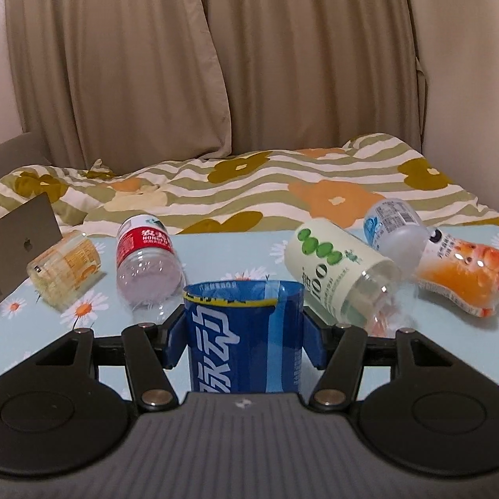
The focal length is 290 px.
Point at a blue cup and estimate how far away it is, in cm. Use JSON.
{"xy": [244, 339], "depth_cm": 10.6}
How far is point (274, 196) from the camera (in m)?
0.778
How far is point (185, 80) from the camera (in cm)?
119.7
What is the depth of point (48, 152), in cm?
145.4
